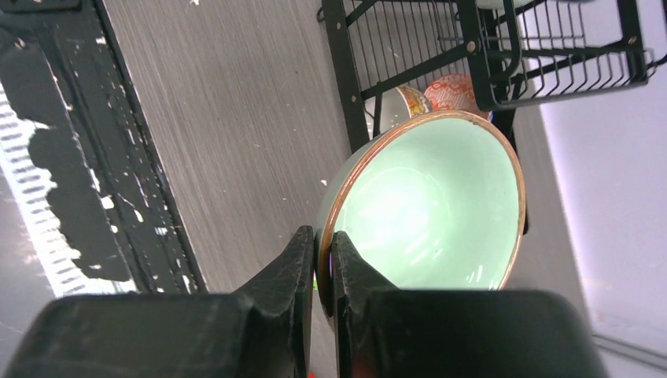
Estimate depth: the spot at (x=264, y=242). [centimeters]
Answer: approx. 44.4 centimeters
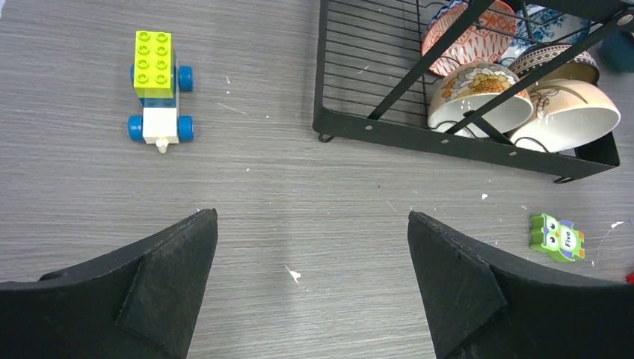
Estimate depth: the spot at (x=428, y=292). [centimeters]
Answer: approx. 12.3 centimeters
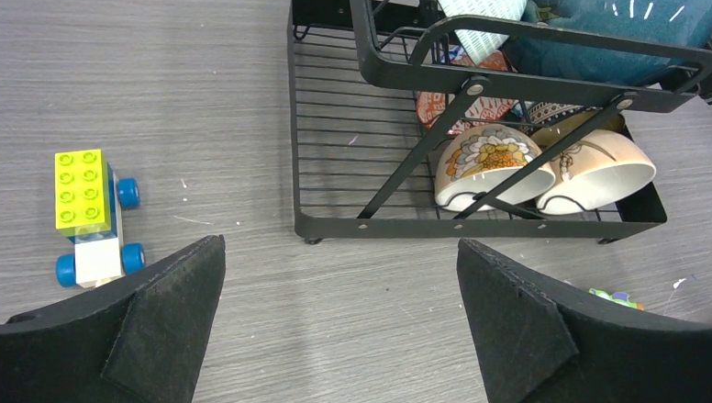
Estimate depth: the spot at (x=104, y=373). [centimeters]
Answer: approx. 7.4 centimeters
